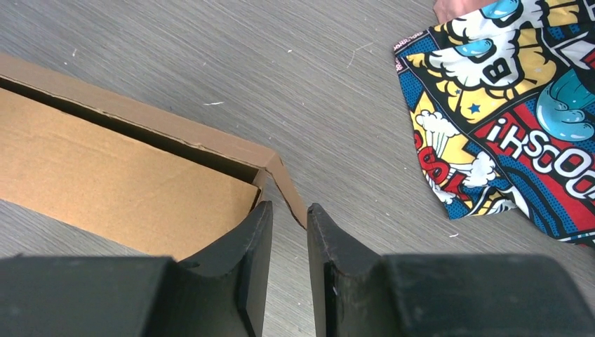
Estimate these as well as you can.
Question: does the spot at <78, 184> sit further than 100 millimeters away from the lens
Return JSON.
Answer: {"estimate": true}

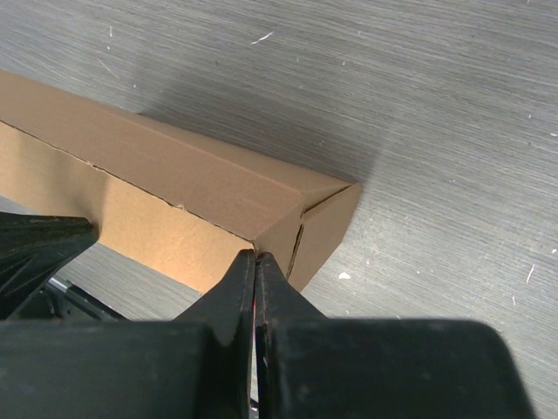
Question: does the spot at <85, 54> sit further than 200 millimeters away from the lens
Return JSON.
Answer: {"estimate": true}

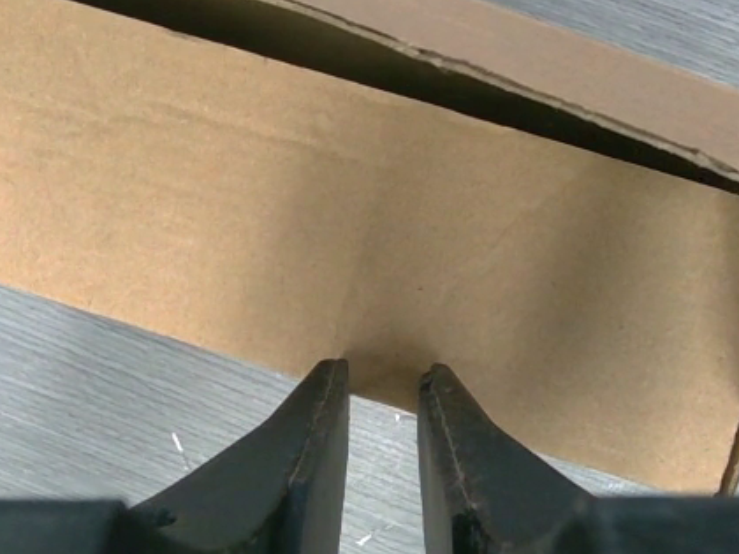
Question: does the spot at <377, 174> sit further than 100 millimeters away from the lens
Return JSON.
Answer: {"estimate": true}

